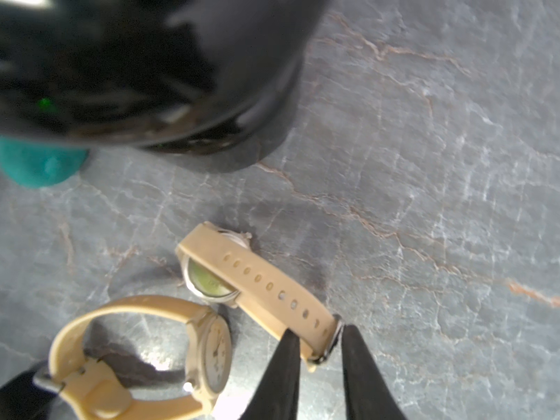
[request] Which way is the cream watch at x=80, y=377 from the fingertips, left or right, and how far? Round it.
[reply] left by 0.11 m
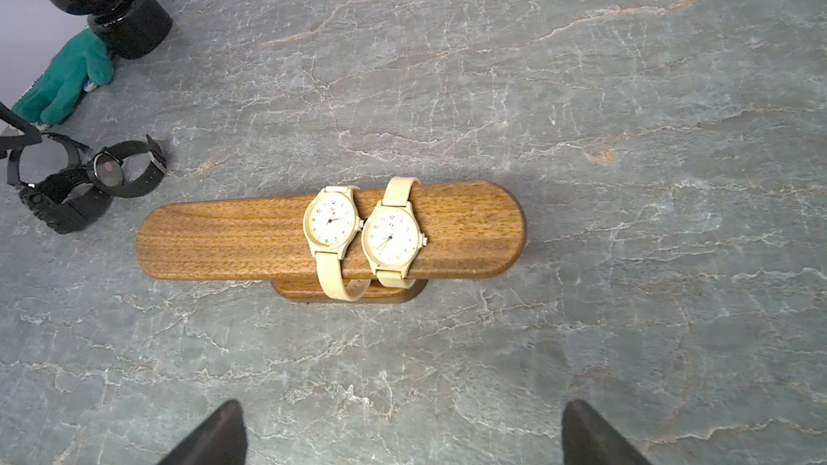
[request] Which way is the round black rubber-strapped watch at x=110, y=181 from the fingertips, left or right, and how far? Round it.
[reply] left by 0.31 m
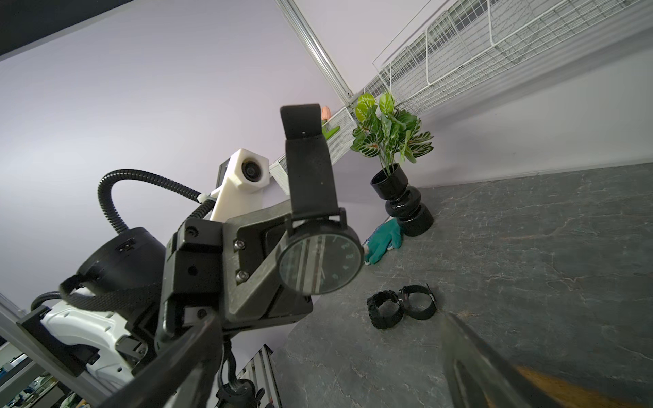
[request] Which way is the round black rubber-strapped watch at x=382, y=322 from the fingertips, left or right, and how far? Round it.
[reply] right by 0.10 m
